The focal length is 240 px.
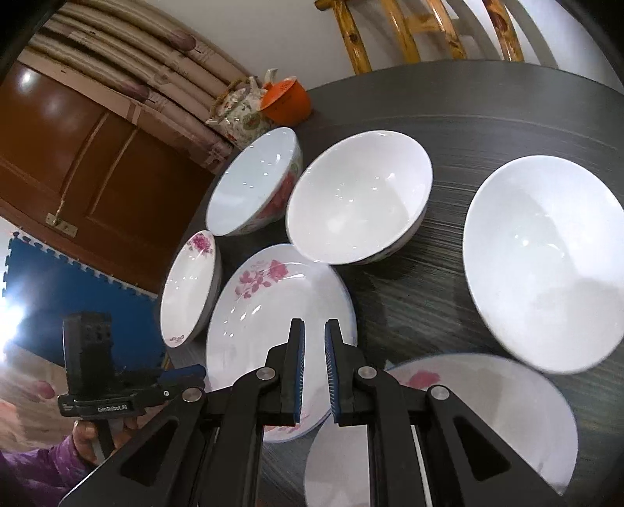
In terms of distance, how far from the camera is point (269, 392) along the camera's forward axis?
70 millimetres

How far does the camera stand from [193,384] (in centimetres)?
18.3

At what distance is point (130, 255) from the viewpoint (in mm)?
836

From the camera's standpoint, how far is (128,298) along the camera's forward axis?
850mm

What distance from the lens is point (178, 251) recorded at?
19.35 inches

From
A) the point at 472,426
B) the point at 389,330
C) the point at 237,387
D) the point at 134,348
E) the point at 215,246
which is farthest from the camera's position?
the point at 134,348

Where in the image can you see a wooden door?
(78, 156)

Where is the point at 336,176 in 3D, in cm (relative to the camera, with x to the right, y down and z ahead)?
(2.2, -7.3, 19.0)

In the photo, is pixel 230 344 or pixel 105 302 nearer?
pixel 230 344

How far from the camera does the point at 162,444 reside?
0.04 meters

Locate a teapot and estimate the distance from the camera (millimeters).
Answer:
[244,109], 356 millimeters

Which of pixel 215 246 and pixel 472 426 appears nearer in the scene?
pixel 472 426

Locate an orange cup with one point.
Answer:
(287,100)

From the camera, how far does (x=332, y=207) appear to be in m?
0.19

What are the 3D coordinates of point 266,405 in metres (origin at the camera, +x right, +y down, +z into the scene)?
(-0.014, 0.044, 0.065)

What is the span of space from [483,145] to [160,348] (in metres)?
1.36

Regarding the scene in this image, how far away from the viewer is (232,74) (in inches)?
25.83

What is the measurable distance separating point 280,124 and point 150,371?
0.45 metres

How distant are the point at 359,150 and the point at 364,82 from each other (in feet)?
0.82

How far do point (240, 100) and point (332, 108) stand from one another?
6.85 inches
